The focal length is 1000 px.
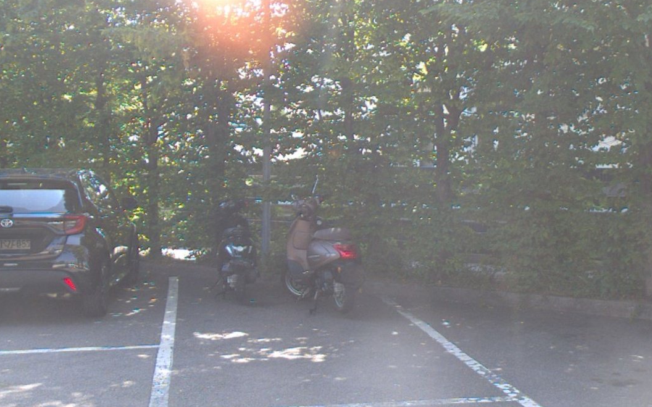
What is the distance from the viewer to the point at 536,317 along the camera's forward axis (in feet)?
32.7

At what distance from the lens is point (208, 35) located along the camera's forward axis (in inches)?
461

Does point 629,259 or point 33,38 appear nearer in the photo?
point 629,259

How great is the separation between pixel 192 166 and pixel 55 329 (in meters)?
4.99

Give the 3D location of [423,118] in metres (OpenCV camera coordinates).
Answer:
(1.15, -0.96, 11.76)

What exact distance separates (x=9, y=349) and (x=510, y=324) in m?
4.55

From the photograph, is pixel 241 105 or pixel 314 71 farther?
pixel 241 105

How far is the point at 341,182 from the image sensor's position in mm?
12056

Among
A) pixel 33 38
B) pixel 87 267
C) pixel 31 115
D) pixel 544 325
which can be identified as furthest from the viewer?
pixel 31 115

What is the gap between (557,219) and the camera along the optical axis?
10.9m

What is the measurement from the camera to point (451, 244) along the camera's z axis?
11.4 m

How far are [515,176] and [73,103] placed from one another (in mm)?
6952

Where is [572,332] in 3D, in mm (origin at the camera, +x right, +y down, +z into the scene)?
(2265, 1138, 9065)

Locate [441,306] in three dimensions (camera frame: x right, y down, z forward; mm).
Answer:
(1263, 1066, 10824)

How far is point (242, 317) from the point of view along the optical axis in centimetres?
1033

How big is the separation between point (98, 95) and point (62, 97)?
77 cm

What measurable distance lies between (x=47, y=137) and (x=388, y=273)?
6.10m

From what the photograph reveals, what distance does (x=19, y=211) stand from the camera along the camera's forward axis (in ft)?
33.2

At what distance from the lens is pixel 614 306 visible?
10105 mm

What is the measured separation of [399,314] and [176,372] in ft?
10.0

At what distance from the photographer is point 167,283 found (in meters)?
13.0

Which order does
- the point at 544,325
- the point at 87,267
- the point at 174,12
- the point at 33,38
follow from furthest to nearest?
1. the point at 33,38
2. the point at 174,12
3. the point at 87,267
4. the point at 544,325
